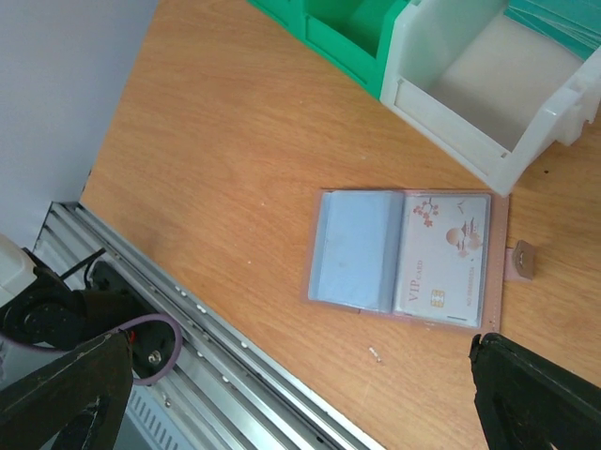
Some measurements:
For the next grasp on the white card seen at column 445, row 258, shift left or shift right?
right
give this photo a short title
card holder on a wooden table
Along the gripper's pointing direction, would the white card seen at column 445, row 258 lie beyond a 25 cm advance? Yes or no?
no
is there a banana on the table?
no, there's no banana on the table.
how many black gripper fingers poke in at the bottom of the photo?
there are two gripper fingers.
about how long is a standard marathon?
a marathon is about 42 kilometres, or a bit over 26 miles.
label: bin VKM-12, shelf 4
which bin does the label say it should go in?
it should go in bin VKM-12.
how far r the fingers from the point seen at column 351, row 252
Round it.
roughly 21 cm
